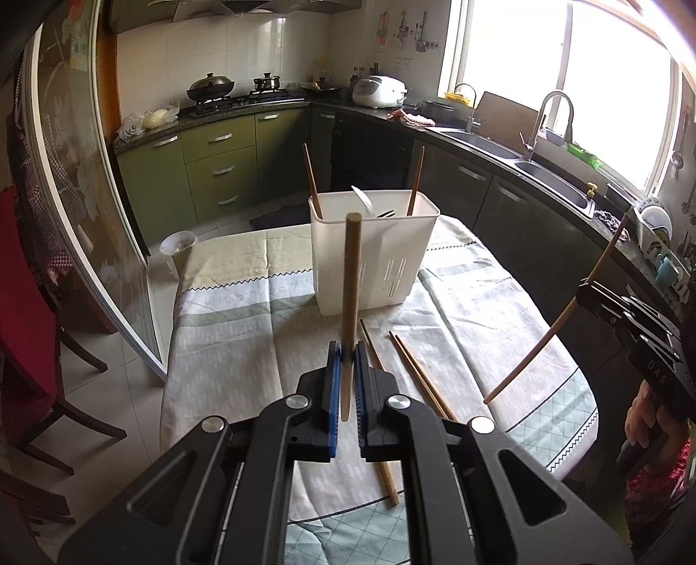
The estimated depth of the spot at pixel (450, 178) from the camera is 979 millimetres.
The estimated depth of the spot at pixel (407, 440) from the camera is 67 millimetres.
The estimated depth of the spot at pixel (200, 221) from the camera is 1570 millimetres.
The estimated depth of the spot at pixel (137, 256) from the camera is 1187 millimetres.
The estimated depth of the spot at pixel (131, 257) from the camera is 1059 millimetres.
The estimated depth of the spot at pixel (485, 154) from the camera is 849 millimetres.
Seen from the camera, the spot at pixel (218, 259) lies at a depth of 436 millimetres.
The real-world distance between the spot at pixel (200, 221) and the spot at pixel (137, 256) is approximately 515 millimetres.
